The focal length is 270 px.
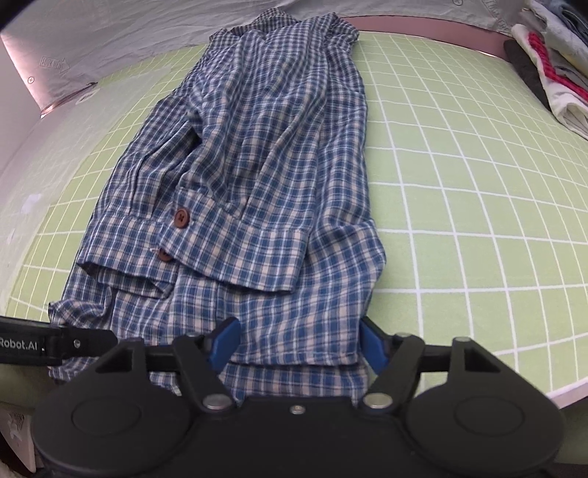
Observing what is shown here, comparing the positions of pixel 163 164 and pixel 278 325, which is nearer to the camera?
pixel 278 325

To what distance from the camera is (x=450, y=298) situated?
0.17m

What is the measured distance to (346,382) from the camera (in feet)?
0.44

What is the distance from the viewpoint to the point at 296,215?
198 mm

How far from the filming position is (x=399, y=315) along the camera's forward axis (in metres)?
0.17

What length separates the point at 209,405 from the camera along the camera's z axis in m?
0.05

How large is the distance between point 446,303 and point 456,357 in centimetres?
11.4

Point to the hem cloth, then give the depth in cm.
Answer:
[294,331], 15.1 cm

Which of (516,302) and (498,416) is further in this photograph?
(516,302)

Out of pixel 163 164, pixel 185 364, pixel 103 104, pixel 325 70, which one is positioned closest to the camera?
pixel 185 364

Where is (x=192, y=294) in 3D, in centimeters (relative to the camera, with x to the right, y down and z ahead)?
(-6.8, 2.5, 16.3)

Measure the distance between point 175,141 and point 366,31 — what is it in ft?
1.71

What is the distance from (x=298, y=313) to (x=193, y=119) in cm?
18.2

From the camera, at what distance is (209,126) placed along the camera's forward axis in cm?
18.4

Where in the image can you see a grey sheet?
[110, 40]

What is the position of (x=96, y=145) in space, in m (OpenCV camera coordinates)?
(-0.324, -0.175, 0.321)

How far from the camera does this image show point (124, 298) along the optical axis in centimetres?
17.5

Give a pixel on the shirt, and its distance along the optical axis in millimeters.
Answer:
(265,154), 210 millimeters

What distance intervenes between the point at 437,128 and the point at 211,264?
0.27m

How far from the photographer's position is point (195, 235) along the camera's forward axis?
0.17 m
